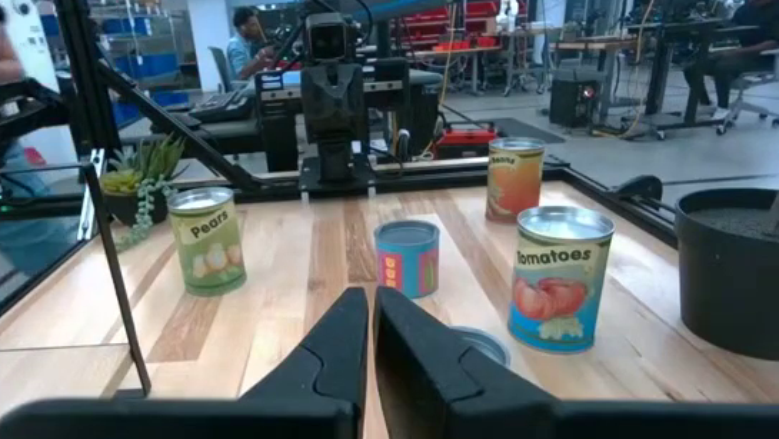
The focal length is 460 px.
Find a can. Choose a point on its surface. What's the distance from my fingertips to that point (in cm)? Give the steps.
Where the fingertips would meet: pixel (371, 308), depth ≈ 10.9 cm
Can: pixel (565, 232), depth ≈ 34.0 cm
Ahead = object depth - fingertip depth = 34.0 - 10.9 = 23.1 cm
Right of the fingertips ≈ 16.6 cm
Down from the fingertips ≈ -1.6 cm
Distance = sqrt(ahead^2 + right^2 + down^2) = sqrt(23.1^2 + 16.6^2 + (-1.6)^2) = 28.5 cm
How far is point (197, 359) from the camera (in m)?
0.384
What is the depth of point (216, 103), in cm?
120.5
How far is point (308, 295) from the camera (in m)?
0.469
